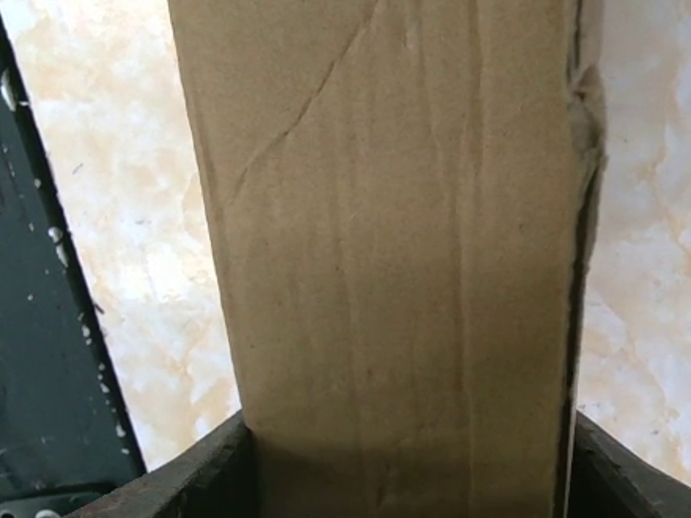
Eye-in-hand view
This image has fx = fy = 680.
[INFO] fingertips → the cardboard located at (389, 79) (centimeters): 7.6
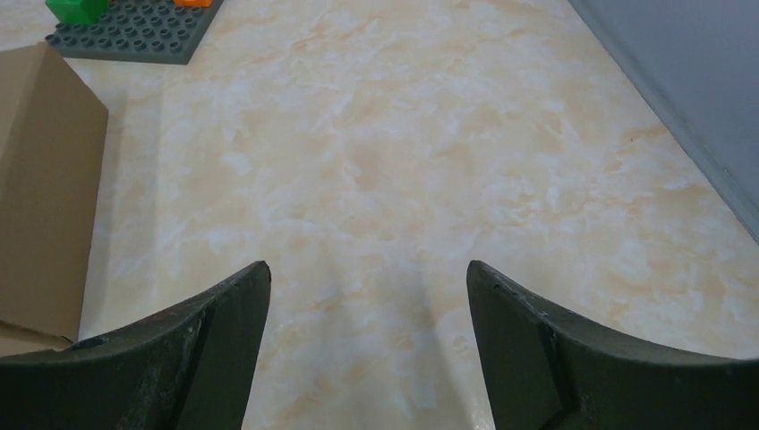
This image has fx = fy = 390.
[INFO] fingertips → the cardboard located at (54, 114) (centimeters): 23.1
